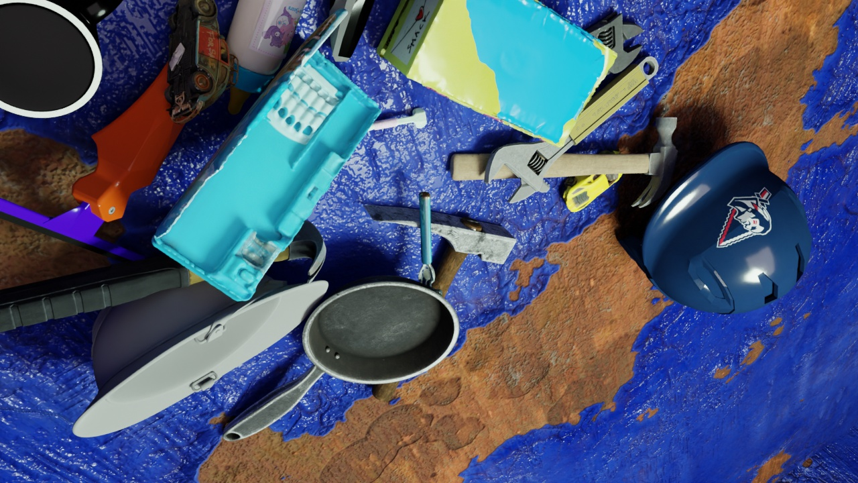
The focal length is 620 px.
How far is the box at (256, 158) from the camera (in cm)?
50.9
